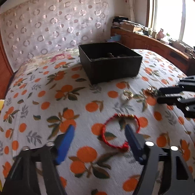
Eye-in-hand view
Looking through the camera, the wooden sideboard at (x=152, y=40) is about 105.6 cm away.
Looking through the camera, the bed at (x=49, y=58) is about 100.1 cm away.
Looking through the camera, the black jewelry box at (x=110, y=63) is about 17.2 cm away.
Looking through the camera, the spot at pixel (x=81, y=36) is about 170.8 cm away.
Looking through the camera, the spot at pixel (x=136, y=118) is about 13.9 cm away.
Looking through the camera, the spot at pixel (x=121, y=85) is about 19.8 cm away.
